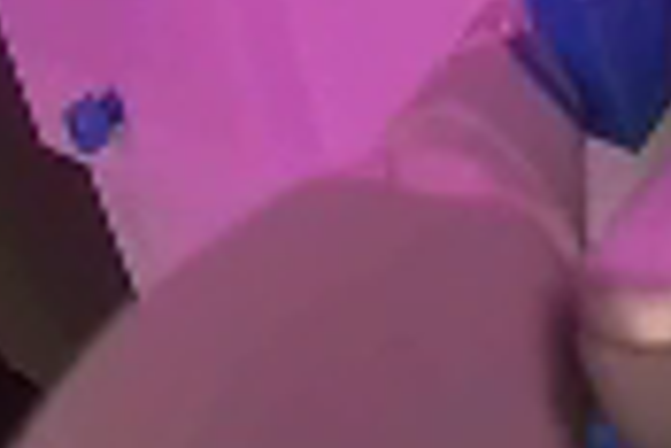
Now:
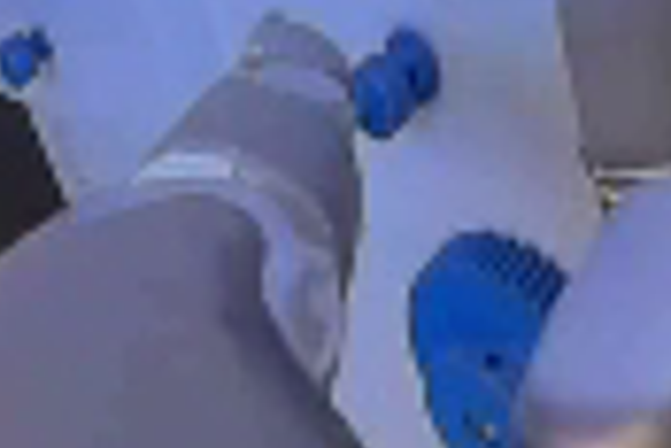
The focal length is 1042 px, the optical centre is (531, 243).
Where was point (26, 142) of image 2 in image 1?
[92, 214]
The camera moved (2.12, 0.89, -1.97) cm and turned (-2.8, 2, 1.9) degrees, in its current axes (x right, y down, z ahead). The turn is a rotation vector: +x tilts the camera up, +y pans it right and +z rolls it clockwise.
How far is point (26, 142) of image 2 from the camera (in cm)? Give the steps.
Match in image 1: (92, 214)
Lens distortion: too large to triangulate
Depth by eye ~ 39.4 cm
